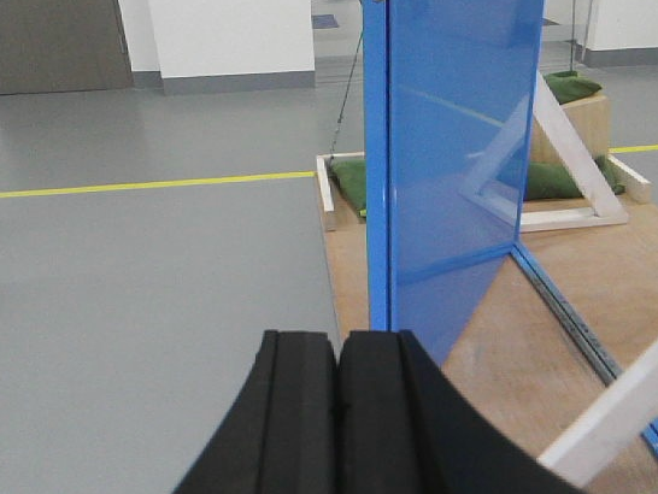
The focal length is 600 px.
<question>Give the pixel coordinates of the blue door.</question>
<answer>[459, 128]</answer>
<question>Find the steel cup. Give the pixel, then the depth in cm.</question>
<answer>I don't see the steel cup anywhere in the frame.</answer>
